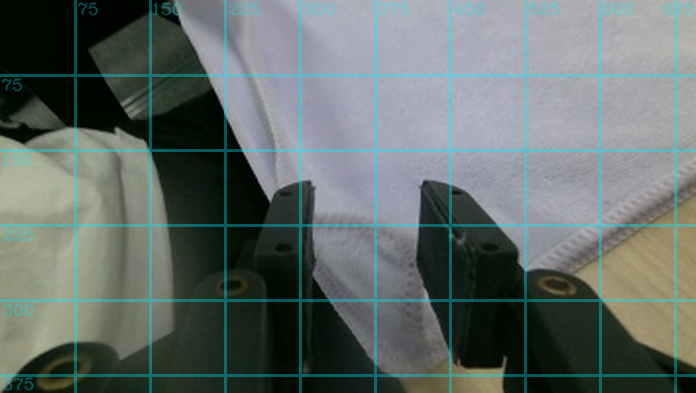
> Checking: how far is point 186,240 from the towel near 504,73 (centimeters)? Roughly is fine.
20
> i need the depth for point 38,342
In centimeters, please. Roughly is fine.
20
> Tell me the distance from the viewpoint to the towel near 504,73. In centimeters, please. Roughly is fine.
19
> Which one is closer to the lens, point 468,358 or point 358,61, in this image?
point 468,358
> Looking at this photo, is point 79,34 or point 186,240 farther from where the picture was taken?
point 79,34
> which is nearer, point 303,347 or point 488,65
point 303,347
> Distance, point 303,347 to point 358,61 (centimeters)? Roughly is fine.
16
